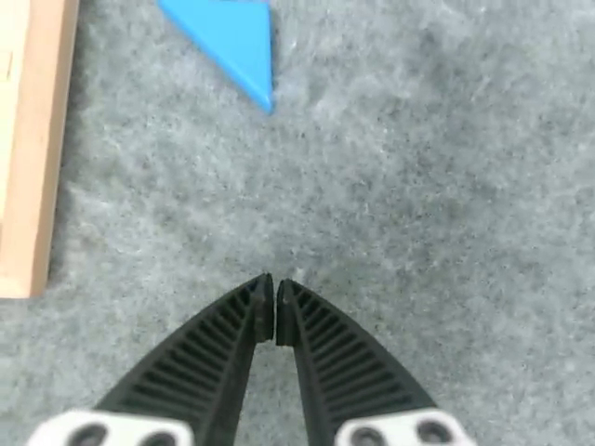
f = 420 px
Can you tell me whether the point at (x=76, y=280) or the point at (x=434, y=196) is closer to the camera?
The point at (x=76, y=280) is closer to the camera.
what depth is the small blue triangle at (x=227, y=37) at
Roughly 133 millimeters.
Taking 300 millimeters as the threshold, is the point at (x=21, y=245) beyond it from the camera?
No
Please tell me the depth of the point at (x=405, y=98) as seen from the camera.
150 millimeters, roughly.
